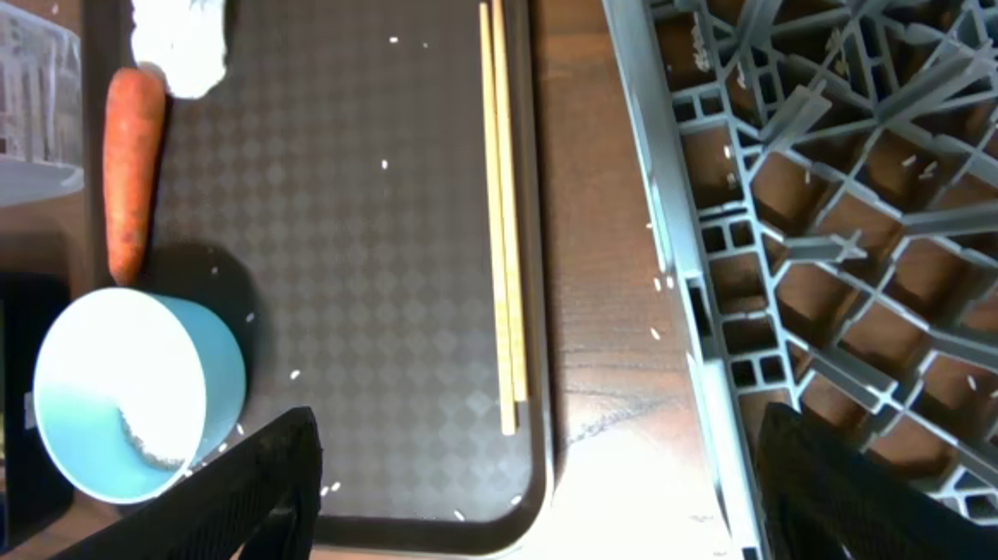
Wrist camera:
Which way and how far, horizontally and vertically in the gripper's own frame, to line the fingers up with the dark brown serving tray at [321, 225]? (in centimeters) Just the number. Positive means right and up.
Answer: -13.5, -5.4
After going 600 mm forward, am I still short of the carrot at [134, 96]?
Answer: No.
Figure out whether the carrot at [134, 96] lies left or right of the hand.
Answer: left
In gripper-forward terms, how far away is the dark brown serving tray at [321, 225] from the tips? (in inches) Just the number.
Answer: 9.3
